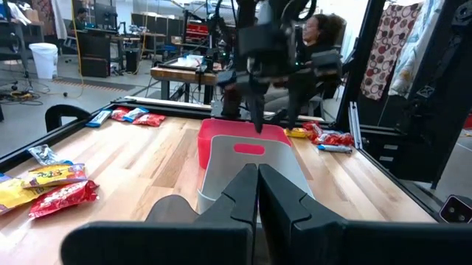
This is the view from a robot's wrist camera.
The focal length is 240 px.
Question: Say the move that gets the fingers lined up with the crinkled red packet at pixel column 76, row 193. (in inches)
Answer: Left 9.4 in, down 5.5 in

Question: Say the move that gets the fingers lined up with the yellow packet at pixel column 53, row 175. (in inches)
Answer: Left 11.7 in, down 5.1 in

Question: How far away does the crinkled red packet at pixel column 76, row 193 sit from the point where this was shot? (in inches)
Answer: 13.2 in

